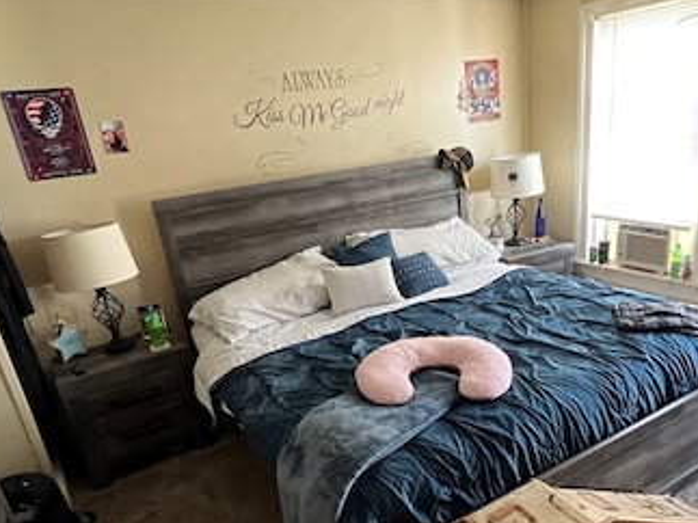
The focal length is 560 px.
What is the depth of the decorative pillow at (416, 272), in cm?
306.2
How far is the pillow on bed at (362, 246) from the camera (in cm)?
313.1
